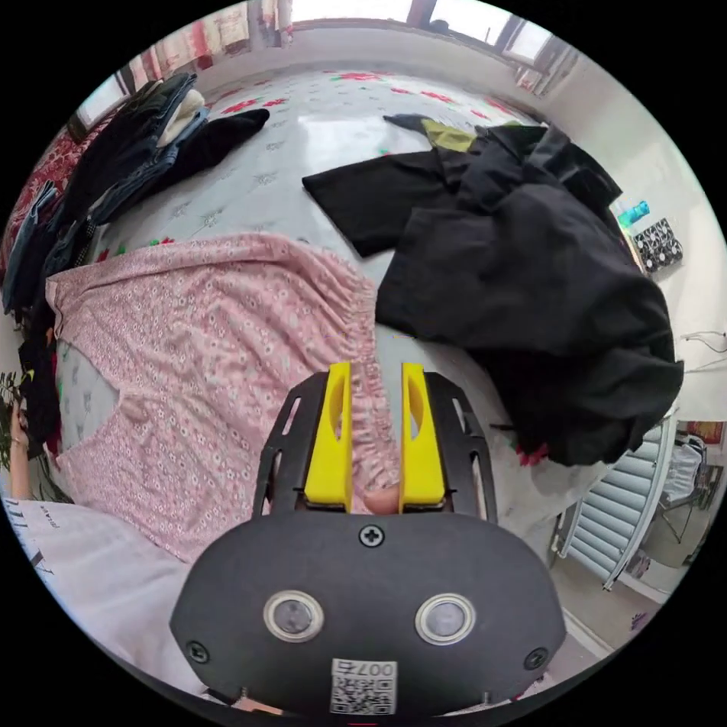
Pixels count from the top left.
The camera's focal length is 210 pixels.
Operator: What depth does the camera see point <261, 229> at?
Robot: That's 27 cm.
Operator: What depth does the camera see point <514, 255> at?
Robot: That's 18 cm.
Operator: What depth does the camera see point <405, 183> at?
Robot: That's 29 cm.
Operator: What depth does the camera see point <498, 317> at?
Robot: That's 18 cm.
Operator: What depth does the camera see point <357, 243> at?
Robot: That's 26 cm.
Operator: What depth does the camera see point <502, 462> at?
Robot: That's 24 cm.
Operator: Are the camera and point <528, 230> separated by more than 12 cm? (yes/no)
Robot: yes
